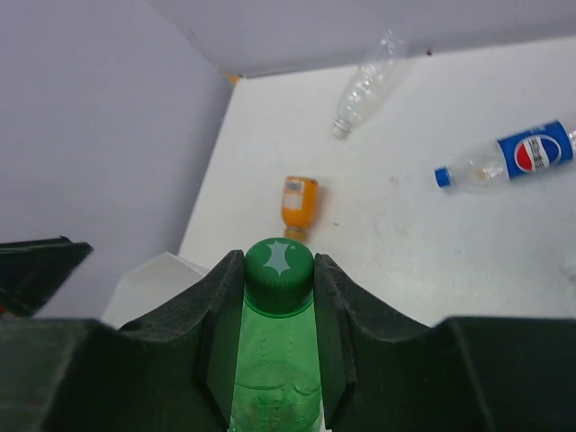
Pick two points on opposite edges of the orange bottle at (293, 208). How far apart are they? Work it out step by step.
Real span ≈ 6.1 cm
Endpoints: (281, 207), (315, 210)
Span in pixels = √((315 − 281)² + (210 − 207)²) = 34 px
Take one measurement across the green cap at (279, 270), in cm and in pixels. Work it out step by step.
Real span ≈ 3.3 cm
Endpoints: (279, 238), (279, 317)
Span in pixels = 317 − 238 = 79 px
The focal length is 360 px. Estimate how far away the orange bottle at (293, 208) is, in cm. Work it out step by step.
Distance = focal length × real span ÷ span in pixels = 360 × 6.1 ÷ 34 = 64.6 cm
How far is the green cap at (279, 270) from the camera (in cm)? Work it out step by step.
Distance = focal length × real span ÷ span in pixels = 360 × 3.3 ÷ 79 = 15.0 cm
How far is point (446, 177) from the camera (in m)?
0.535
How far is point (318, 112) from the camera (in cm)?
76.6
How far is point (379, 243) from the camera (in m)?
0.603
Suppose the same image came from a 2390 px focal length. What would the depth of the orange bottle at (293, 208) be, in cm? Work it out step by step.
Distance = focal length × real span ÷ span in pixels = 2390 × 6.1 ÷ 34 = 428.8 cm
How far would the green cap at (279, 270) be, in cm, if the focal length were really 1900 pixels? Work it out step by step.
Distance = focal length × real span ÷ span in pixels = 1900 × 3.3 ÷ 79 = 79.4 cm
